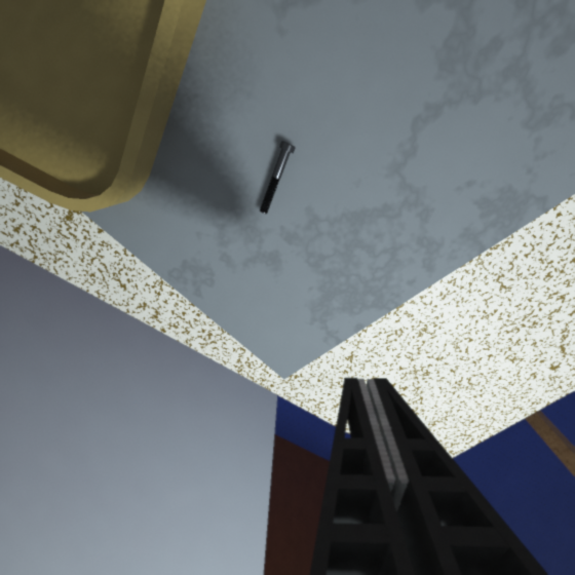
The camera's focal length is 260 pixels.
* **3D distance between the bolt at [276, 175] and pixel [574, 399]:** 2099mm.
* **3D distance between pixel [107, 248] and pixel [178, 17]:** 145mm.
* **3D distance between pixel [187, 119] and pixel [111, 525]:** 524mm.
* **3D distance between pixel [52, 175] and pixel [39, 304]:** 523mm.
* **farther of pixel [111, 525] and the bolt at [276, 175]:** Pixel [111, 525].
* **pixel [187, 119] depth:** 155mm.
* **sensor-to-pixel [107, 248] distance:** 194mm.
